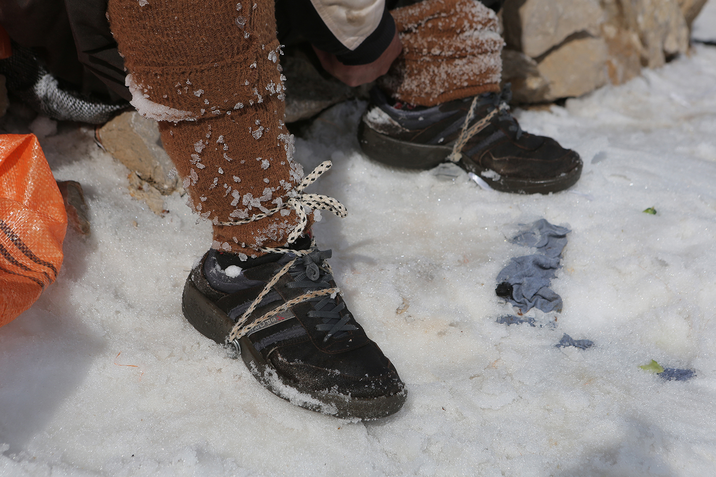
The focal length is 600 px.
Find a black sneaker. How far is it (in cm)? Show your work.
Location: (293, 332)
Edge pixels: (201, 261), (399, 409)
Apparent size = sqrt((399 - 201)^2 + (409 - 261)^2) = 247 px
True size: about 25.0 cm
Depth = focal length * true size / apparent size = 600 * 25.0 / 247 = 60.7 cm
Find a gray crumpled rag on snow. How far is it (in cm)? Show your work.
Location: (534, 268)
Edge pixels: (522, 312), (549, 223)
Apparent size = sqrt((549 - 522)^2 + (312 - 223)^2) = 93 px
True size: about 11.4 cm
Depth = focal length * true size / apparent size = 600 * 11.4 / 93 = 73.5 cm
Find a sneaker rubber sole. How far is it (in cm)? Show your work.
Location: (268, 374)
Edge pixels: (182, 307), (384, 417)
Apparent size = sqrt((384 - 182)^2 + (417 - 307)^2) = 230 px
True size: about 22.5 cm
Depth = focal length * true size / apparent size = 600 * 22.5 / 230 = 58.7 cm
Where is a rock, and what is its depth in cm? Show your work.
Location: (141, 158)
Edge pixels: (117, 116), (165, 211)
Apparent size = sqrt((165 - 117)^2 + (211 - 116)^2) = 106 px
True size: about 14.4 cm
Depth = focal length * true size / apparent size = 600 * 14.4 / 106 = 81.5 cm
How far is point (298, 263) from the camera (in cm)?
62.5
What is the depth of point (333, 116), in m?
0.998
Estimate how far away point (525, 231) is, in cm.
79.7
